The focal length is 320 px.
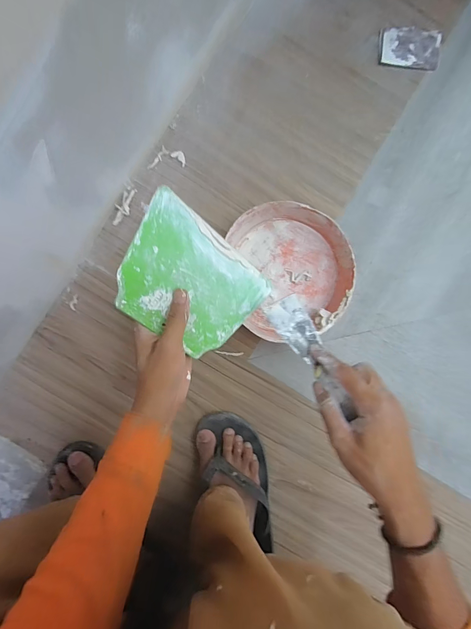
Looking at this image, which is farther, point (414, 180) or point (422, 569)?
point (414, 180)

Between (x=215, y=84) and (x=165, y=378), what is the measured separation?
0.494 metres

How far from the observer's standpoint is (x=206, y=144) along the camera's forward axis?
53.4 centimetres

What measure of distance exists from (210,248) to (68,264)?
10.17 inches

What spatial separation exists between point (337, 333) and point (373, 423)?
255 millimetres

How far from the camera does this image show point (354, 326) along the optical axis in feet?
1.788

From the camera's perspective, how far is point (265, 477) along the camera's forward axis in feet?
1.703

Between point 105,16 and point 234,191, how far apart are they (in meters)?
0.280

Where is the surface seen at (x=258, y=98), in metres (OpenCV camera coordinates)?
(0.039, -0.363, 0.542)

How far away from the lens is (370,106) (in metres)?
0.553

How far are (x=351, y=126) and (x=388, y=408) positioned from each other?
0.481 metres

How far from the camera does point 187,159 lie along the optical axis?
529 millimetres

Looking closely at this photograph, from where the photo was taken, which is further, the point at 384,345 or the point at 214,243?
the point at 384,345

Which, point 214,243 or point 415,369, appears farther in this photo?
point 415,369

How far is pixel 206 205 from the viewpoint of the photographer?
1.735 feet

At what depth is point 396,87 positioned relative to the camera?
21.72 inches

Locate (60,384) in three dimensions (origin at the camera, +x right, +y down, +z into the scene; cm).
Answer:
(-28.3, 11.3, 52.3)

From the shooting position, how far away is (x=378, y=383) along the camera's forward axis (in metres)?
0.339

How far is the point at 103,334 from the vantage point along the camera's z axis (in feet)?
1.764

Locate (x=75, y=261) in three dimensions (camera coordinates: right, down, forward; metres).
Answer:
(-0.249, -0.082, 0.502)

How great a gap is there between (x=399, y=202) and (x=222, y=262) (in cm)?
37.4
